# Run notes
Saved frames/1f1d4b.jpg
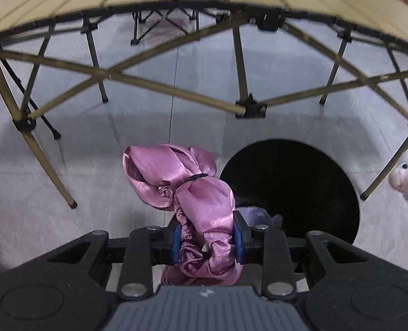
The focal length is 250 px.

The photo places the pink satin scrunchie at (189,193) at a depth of 13.5 cm.
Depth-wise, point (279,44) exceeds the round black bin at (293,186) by 69.5 cm.
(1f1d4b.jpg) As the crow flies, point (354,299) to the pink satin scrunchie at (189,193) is 9.9 cm.
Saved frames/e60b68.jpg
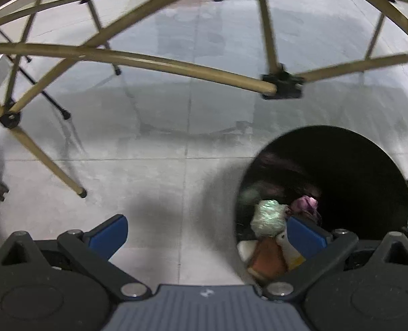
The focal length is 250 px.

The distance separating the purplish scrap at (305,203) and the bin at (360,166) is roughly 13.3 cm.
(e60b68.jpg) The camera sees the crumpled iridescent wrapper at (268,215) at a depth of 39.6 cm.
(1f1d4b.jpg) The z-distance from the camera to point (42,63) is 26.2 cm.
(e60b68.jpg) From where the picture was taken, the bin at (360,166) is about 28.2 cm away.
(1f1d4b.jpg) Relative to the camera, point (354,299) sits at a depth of 5.0 cm.
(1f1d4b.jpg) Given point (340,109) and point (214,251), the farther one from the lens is point (340,109).
